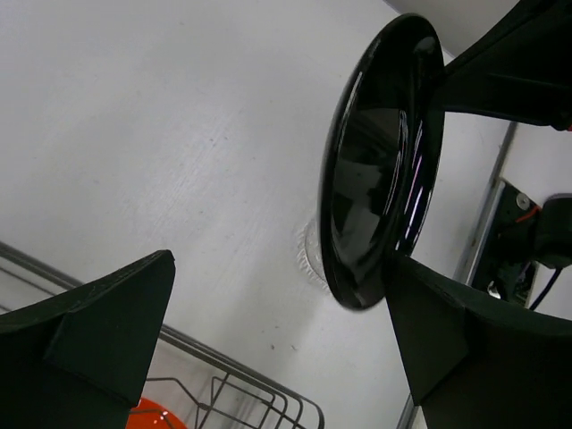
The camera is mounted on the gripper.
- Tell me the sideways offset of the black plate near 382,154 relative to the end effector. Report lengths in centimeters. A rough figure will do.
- For the black plate near 382,154: 6cm to the right.
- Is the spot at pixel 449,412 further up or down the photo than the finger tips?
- In the photo, the spot at pixel 449,412 appears further down.
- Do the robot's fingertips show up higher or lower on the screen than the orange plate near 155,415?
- In the 2D image, the robot's fingertips appear higher than the orange plate near 155,415.
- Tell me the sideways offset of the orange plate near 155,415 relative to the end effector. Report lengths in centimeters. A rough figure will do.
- For the orange plate near 155,415: 14cm to the left.
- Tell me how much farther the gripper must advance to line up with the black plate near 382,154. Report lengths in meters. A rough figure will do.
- Around 0.07m forward.
